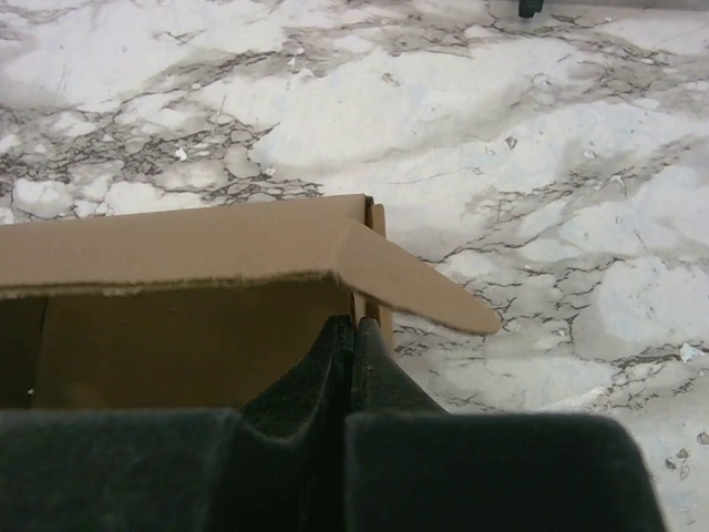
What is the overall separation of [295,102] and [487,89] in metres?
0.111

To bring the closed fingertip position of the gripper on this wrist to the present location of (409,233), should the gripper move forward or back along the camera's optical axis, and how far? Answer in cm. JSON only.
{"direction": "forward", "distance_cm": 9.6}

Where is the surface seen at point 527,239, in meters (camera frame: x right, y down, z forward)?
(0.087, -0.013, 0.237)

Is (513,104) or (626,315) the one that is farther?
(513,104)

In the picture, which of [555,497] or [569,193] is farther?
[569,193]

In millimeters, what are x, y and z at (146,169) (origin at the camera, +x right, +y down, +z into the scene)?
(-118, -55, 278)

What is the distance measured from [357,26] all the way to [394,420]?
30.5cm

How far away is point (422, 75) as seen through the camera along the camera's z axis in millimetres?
277

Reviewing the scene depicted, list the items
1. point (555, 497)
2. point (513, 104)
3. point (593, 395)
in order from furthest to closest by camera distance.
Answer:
point (513, 104)
point (593, 395)
point (555, 497)

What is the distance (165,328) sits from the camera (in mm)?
248

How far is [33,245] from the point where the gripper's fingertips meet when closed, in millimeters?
103

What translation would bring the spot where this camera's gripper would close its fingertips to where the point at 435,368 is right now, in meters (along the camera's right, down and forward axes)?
(0.037, 0.028, 0.073)

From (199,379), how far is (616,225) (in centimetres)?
22.3

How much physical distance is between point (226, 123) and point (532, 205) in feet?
0.582

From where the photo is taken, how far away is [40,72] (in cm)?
31.2

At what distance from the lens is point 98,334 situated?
0.820ft

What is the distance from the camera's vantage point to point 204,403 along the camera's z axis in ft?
0.795

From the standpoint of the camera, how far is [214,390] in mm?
243

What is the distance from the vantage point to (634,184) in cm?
24.0

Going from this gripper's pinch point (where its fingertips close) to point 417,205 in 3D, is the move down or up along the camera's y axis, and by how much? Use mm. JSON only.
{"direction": "up", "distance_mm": 51}

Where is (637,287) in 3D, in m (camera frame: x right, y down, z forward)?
(0.135, 0.010, 0.223)

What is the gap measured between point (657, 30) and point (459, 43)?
11.4cm

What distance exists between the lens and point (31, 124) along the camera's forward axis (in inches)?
11.76

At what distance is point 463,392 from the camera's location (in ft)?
0.714

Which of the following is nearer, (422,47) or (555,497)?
(555,497)

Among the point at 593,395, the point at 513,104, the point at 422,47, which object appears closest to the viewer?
the point at 593,395

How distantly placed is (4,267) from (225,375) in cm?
12.5
